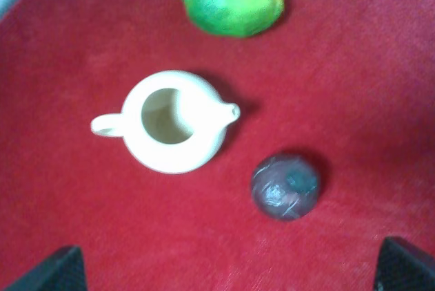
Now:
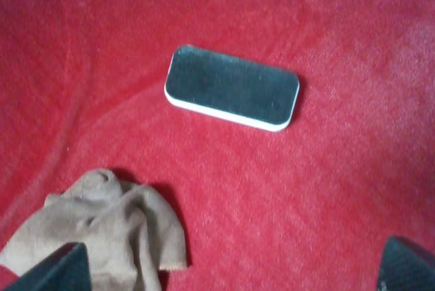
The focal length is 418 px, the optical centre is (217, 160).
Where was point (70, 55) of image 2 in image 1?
out of view
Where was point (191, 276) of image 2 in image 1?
out of view
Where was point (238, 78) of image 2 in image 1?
out of view
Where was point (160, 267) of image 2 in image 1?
out of view
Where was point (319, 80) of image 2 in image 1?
out of view
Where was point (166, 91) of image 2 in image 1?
out of view
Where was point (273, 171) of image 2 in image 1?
out of view
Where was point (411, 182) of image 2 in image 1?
out of view
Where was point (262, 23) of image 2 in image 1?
[184, 276]
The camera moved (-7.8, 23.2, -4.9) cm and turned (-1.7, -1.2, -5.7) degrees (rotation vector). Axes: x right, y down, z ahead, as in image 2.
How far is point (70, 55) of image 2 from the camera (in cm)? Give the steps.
In image 1: out of view, so can't triangulate
Depth by eye ≈ 44.8 cm
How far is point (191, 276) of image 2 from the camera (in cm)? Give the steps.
In image 1: out of view, so can't triangulate
Depth by eye ≈ 43.1 cm
